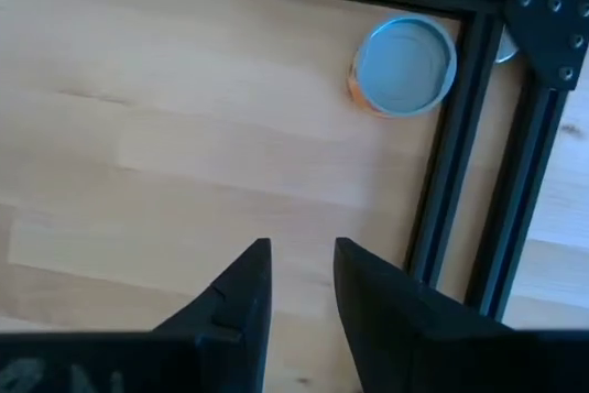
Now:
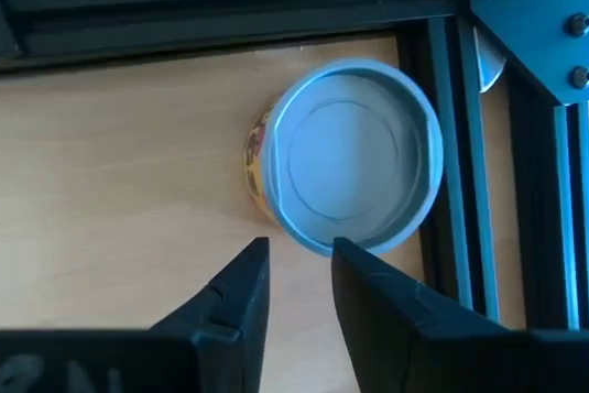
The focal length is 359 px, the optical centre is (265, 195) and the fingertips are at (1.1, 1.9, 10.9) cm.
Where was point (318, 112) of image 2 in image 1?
[394, 39]
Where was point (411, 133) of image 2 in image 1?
[441, 67]
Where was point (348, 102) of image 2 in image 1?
[411, 39]
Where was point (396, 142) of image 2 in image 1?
[432, 66]
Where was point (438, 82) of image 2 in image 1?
[470, 48]
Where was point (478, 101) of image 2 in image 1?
[491, 67]
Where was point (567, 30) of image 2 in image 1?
[564, 41]
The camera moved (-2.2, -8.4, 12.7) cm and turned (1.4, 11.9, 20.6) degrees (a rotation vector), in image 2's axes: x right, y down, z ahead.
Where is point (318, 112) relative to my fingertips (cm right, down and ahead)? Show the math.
In image 1: (394, 39)
Lens distortion: small
With the camera's turn undone = (394, 39) rotated by (-1.4, -11.9, -20.6) degrees = (258, 34)
Disparity in y = 34 - 112 = -78 px
Pixels from centre = 34 - 195 = -161 px
Depth = (focal length × move down - pixels from centre × move ahead) / disparity = (359 × (-8.4) - (-161) × 12.7) / (-78) = (-3015.6 - (-2044.7)) / (-78) = -970.9 / (-78) = 12.4 cm
Right of the camera = (x - centre x) × depth / focal length = (318 - 265) × 12.4 / 359 = 1.8 cm
Down from the camera = (y - centre y) × depth / focal length = (112 - 195) × 12.4 / 359 = -2.9 cm
Offset = (right, down, depth) - fingertips = (1.8, -2.9, 12.4) - (1.1, 1.9, 10.9) = (0.7, -4.8, 1.5) cm
If I closed now, would that point be between the fingertips? no
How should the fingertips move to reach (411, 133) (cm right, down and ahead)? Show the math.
In image 1: (441, 67)
Lens distortion: small
With the camera's turn undone = (441, 67) rotated by (-1.4, -11.9, -20.6) degrees = (307, 47)
Disparity in x = 307 - 411 = -104 px
Pixels from centre = 307 - 265 = 42 px
Depth = (focal length × move right - pixels from centre × move ahead) / disparity = (359 × (-2.2) - 42 × 12.7) / (-104) = (-789.8 - 533.4) / (-104) = -1323.2 / (-104) = 12.7 cm
Right of the camera = (x - centre x) × depth / focal length = (411 - 265) × 12.7 / 359 = 5.2 cm
Down from the camera = (y - centre y) × depth / focal length = (133 - 195) × 12.7 / 359 = -2.2 cm
Offset = (right, down, depth) - fingertips = (5.2, -2.2, 12.7) - (1.1, 1.9, 10.9) = (4.1, -4.1, 1.8) cm
If I closed now, would that point be between the fingertips? no
